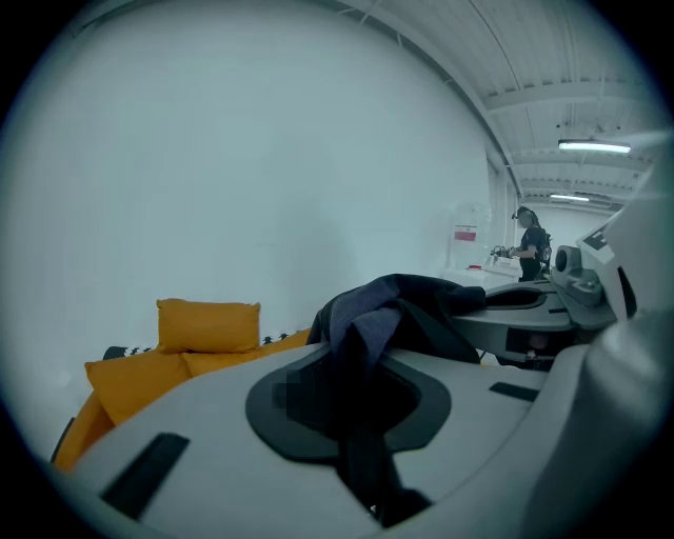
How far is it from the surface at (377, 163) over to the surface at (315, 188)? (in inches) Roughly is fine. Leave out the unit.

14

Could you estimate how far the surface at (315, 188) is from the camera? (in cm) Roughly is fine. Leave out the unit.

58

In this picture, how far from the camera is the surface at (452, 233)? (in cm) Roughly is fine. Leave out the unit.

103

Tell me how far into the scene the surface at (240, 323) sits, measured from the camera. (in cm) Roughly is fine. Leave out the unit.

47

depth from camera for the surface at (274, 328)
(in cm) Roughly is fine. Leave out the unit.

60

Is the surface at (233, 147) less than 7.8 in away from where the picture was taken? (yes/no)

no

